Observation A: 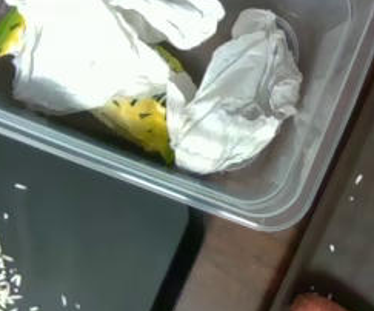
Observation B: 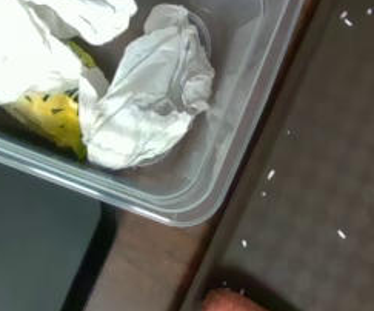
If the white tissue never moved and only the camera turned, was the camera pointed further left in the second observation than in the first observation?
no
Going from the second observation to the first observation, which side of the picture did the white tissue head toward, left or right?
right
